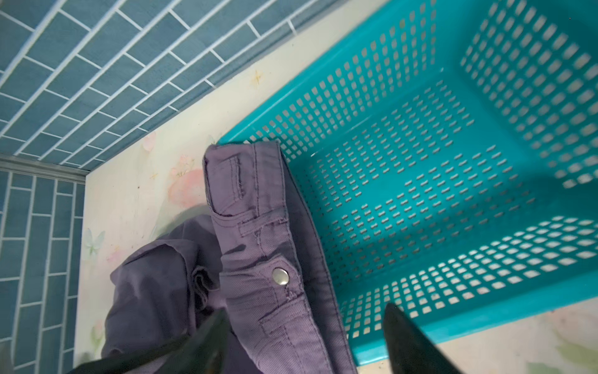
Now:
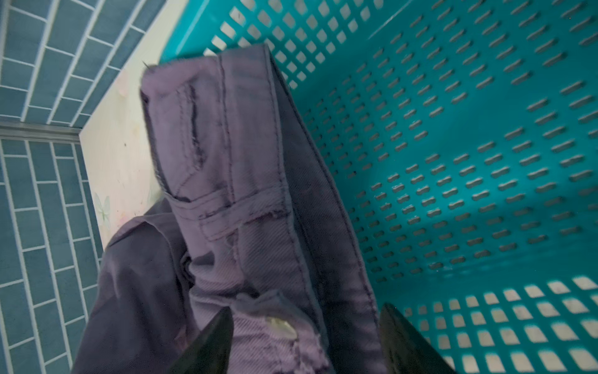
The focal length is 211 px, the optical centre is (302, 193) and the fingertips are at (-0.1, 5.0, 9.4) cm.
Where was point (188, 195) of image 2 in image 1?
[231, 212]
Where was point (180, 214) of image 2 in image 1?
[221, 224]
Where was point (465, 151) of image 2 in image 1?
[380, 204]
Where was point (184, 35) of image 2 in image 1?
[235, 134]
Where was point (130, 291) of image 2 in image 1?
[149, 294]
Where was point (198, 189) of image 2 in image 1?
[239, 209]
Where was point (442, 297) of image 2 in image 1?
[371, 288]
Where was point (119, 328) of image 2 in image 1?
[139, 321]
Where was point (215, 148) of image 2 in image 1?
[250, 189]
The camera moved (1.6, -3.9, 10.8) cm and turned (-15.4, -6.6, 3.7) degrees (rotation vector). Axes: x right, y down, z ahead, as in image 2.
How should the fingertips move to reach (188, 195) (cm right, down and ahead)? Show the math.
In image 1: (231, 212)
Lens distortion: small
Corrected for the turn = (231, 212) rotated by (15.4, 6.6, -3.7) degrees = (256, 159)
Shift in x = 256 - 188 = 68 px
Pixels from centre = 256 - 302 = -46 px
Depth = (focal length * move right - pixels from centre * move ahead) / shift = (211 * 1.6 - (-46) * 10.8) / 68 = (337.6 - (-496.8)) / 68 = 834.4 / 68 = 12.3 cm
Right of the camera = (x - centre x) * depth / focal length = (188 - 302) * 12.3 / 211 = -6.6 cm
Down from the camera = (y - centre y) * depth / focal length = (195 - 193) * 12.3 / 211 = 0.1 cm
Offset = (right, down, depth) - fingertips = (-6.6, 0.1, 12.3) - (-0.1, 5.0, 9.4) = (-6.5, -4.9, 2.9) cm
Between the fingers? no
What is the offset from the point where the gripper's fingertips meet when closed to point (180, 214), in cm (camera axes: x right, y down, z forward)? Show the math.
In image 1: (221, 224)
Lens distortion: small
Corrected for the turn = (221, 224) rotated by (15.4, 6.6, -3.7) degrees = (249, 171)
Shift in x = 249 - 180 = 69 px
Pixels from centre = 249 - 302 = -53 px
Depth = (focal length * move right - pixels from centre * move ahead) / shift = (211 * 1.6 - (-53) * 10.8) / 69 = (337.6 - (-572.4)) / 69 = 910 / 69 = 13.2 cm
Right of the camera = (x - centre x) * depth / focal length = (180 - 302) * 13.2 / 211 = -7.6 cm
Down from the camera = (y - centre y) * depth / focal length = (214 - 193) * 13.2 / 211 = 1.3 cm
Offset = (right, down, depth) - fingertips = (-7.6, 1.3, 13.2) - (-0.1, 5.0, 9.4) = (-7.5, -3.7, 3.8) cm
Between the fingers? no
